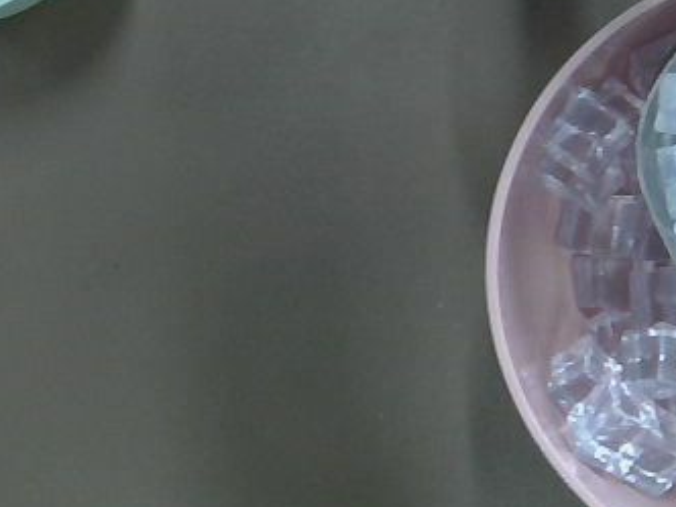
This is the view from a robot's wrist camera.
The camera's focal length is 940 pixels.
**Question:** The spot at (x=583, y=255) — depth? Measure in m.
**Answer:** 0.364

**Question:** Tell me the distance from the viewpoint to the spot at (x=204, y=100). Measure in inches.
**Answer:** 15.7

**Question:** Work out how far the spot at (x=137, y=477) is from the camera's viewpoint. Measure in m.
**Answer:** 0.400

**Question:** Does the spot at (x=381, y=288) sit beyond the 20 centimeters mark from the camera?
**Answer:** Yes

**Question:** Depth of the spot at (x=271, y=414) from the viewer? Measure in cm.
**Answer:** 39.6

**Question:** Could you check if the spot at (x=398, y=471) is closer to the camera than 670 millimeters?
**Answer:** Yes

